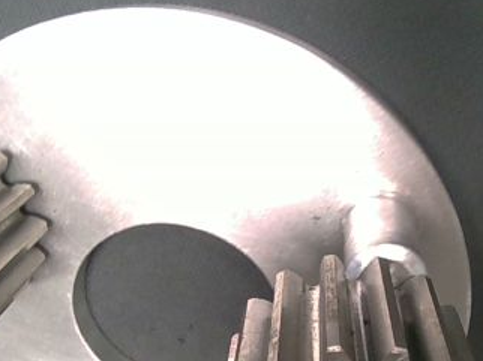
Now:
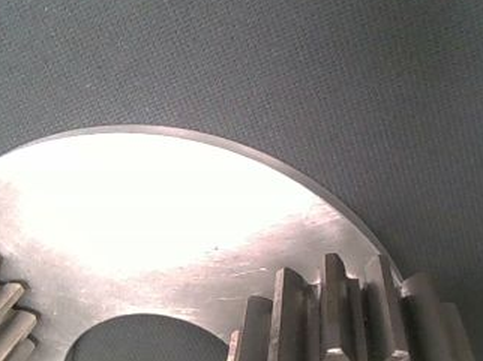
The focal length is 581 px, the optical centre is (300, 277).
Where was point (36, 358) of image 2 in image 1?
[46, 273]
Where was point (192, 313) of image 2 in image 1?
[218, 225]
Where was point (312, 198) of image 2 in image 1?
[354, 90]
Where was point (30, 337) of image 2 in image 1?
[40, 246]
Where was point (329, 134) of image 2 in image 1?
[374, 19]
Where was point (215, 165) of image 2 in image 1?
[247, 49]
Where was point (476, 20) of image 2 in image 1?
out of view
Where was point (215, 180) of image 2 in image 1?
[246, 67]
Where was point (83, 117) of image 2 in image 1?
out of view
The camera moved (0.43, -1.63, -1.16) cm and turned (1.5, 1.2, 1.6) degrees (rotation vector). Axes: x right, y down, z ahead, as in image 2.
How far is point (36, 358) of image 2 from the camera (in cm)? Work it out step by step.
Same point in image 1: (46, 273)
Lens distortion: small
Corrected for the turn = (46, 273) rotated by (-1.5, -1.2, -1.6) degrees = (31, 296)
Parallax in y = 296 - 358 = -62 px
Pixels from centre = 296 - 277 = 19 px
Depth = (focal length * move down - pixels from centre * move ahead) / parallax = (581 * (-1.63) - 19 * (-1.16)) / (-62) = (-947.03 - (-22.04)) / (-62) = -924.99 / (-62) = 14.9 cm
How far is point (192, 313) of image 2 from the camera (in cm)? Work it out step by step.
Same point in image 1: (218, 225)
Lens distortion: small
Corrected for the turn = (218, 225) rotated by (-1.5, -1.2, -1.6) degrees = (205, 243)
Parallax in y = 243 - 313 = -70 px
Pixels from centre = 243 - 277 = -34 px
Depth = (focal length * move down - pixels from centre * move ahead) / parallax = (581 * (-1.63) - (-34) * (-1.16)) / (-70) = (-947.03 - 39.44) / (-70) = -986.47 / (-70) = 14.1 cm
